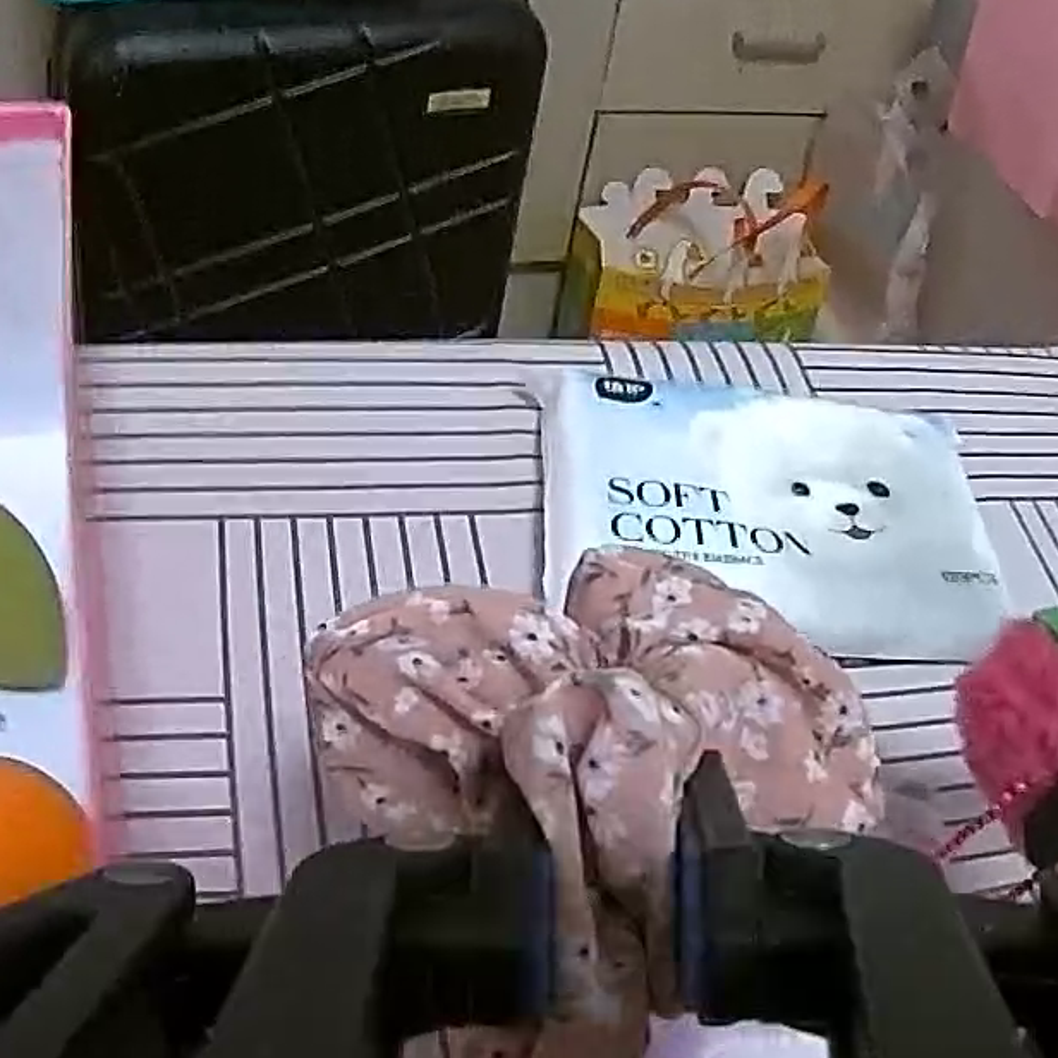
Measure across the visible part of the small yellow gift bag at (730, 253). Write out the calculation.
True size ≈ 25.6 cm
Edge pixels: (571, 248), (821, 256)
Size in pixels = √((821 - 571)² + (256 - 248)²) = 250 px
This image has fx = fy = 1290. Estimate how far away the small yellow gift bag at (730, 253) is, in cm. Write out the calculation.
Distance = focal length · true size / size in pixels = 1290 · 25.6 / 250 = 132.1 cm
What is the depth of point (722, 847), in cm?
10.8
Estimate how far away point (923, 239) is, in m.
1.25
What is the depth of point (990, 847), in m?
0.32
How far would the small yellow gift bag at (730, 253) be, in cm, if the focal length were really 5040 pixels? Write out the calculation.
Distance = focal length · true size / size in pixels = 5040 · 25.6 / 250 = 516.1 cm
